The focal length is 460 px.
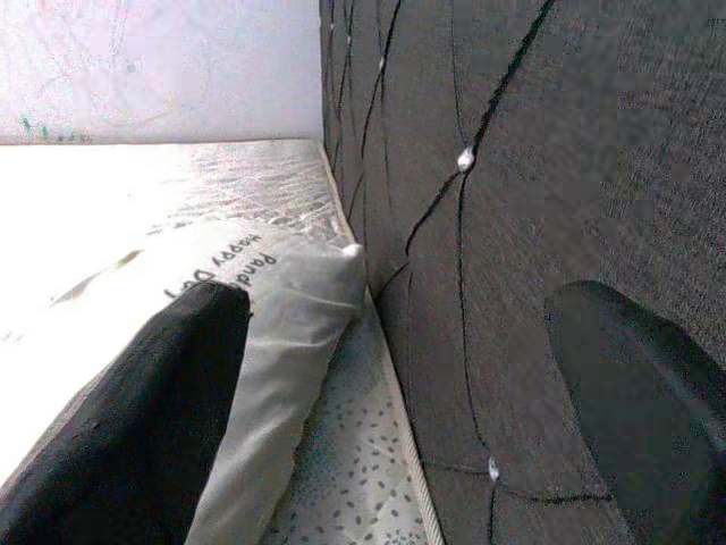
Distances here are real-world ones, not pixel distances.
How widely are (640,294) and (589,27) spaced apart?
113 millimetres

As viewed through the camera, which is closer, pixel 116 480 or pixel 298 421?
pixel 116 480

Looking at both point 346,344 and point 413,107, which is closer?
point 413,107

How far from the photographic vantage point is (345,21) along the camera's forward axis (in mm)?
806

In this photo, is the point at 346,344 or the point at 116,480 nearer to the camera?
the point at 116,480

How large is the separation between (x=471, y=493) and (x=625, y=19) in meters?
0.323

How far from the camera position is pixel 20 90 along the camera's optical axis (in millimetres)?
1212

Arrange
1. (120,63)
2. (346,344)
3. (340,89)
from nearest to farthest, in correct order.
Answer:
(346,344), (340,89), (120,63)

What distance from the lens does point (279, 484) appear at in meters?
0.395

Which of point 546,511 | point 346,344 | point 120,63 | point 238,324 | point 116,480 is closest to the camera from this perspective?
point 116,480

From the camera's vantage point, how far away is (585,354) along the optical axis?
0.290 feet

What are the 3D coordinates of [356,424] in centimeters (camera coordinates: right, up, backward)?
(-0.9, -17.8, -52.8)

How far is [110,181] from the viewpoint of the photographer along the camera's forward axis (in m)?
1.079

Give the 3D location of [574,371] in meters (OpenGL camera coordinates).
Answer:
(0.043, -0.021, -0.094)

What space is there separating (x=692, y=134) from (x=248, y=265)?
447 mm

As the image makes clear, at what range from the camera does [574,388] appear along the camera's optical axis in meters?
0.094

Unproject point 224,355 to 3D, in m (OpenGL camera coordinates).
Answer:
(-0.027, -0.016, -0.087)

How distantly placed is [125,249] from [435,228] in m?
0.660

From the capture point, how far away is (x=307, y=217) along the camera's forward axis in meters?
0.951

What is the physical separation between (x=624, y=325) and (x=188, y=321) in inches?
2.85

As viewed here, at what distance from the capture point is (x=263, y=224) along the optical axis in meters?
0.630

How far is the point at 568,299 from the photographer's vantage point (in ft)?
0.313

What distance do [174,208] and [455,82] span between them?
0.785 m
